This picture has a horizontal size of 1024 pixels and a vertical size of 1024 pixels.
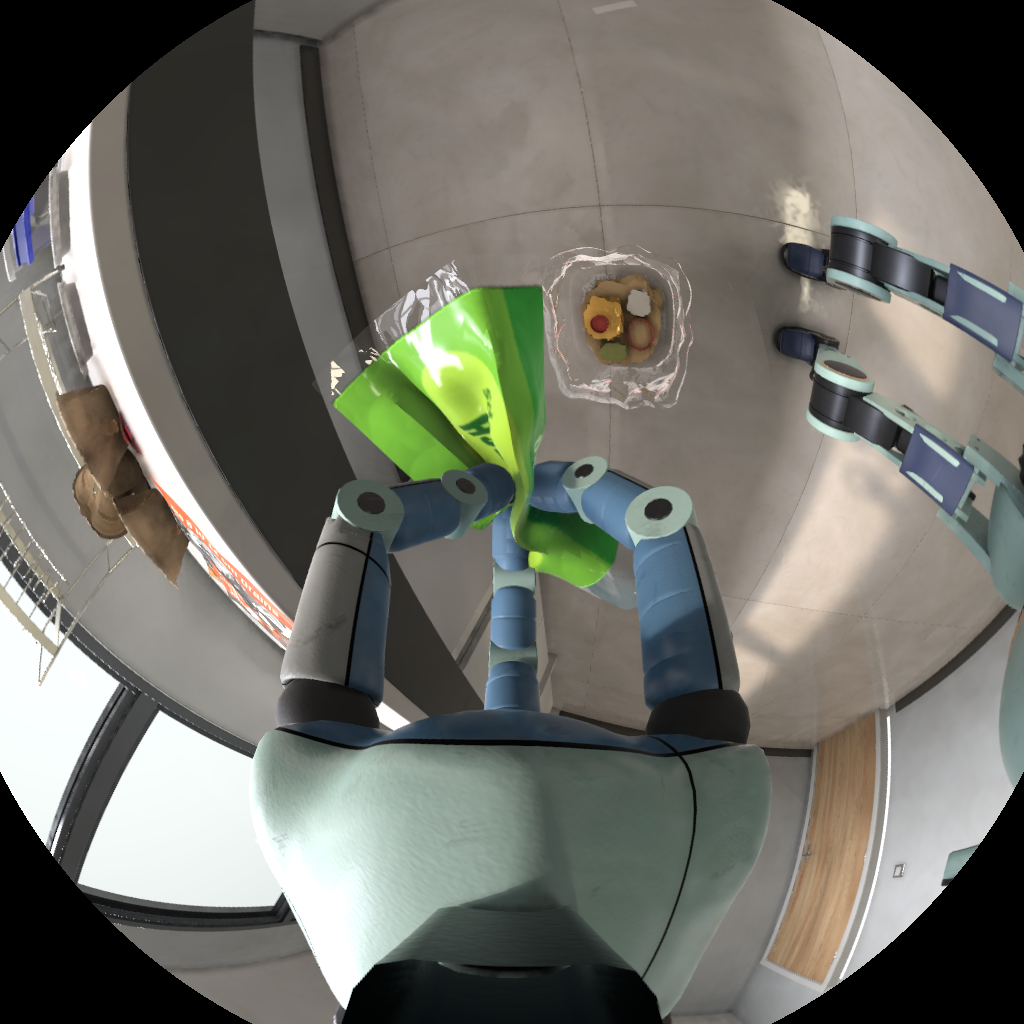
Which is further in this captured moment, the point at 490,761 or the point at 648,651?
the point at 648,651

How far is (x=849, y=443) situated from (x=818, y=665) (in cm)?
126.1

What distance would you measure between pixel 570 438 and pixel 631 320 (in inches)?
16.07

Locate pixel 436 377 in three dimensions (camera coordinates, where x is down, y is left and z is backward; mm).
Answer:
(-44, 25, -105)

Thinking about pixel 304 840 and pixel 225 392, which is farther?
pixel 225 392

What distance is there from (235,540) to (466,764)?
176mm

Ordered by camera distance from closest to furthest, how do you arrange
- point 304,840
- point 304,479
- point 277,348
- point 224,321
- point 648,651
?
1. point 304,840
2. point 648,651
3. point 224,321
4. point 277,348
5. point 304,479

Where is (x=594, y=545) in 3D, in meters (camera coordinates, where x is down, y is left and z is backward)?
(0.013, -0.031, -0.129)

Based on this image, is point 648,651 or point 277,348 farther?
point 277,348

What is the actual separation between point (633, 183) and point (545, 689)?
2.28m

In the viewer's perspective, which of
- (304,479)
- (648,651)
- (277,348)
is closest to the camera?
(648,651)

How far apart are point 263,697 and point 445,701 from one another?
2.855 feet

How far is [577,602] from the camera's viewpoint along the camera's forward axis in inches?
58.88

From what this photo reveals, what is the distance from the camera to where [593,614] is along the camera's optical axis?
1.51 meters

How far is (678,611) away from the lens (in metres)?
0.06

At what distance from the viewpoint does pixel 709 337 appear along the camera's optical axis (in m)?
0.63

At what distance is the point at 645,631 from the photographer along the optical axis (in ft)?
0.20

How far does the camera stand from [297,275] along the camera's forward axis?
0.67 meters

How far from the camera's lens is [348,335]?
909 millimetres

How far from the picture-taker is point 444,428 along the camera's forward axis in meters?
0.13

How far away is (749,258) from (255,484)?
88.6cm

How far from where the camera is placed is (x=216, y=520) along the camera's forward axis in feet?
0.41

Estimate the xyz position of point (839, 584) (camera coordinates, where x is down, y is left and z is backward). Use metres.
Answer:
(0.264, -1.191, -0.837)
